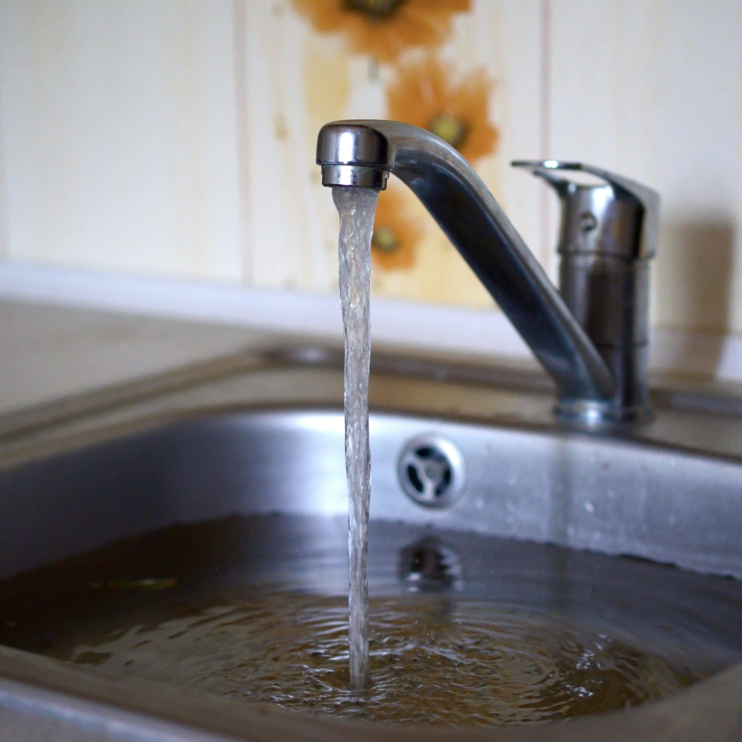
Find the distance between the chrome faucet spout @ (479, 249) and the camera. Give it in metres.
0.687
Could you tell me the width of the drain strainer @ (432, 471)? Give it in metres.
0.034
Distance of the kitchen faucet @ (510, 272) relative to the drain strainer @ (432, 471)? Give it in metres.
0.142
